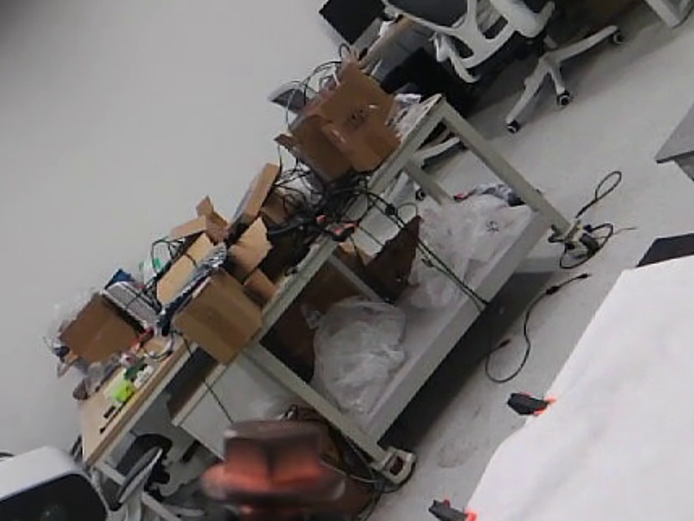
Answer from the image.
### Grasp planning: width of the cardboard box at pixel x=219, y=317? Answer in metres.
0.218m.

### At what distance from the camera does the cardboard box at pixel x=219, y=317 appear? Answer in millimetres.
2407mm.

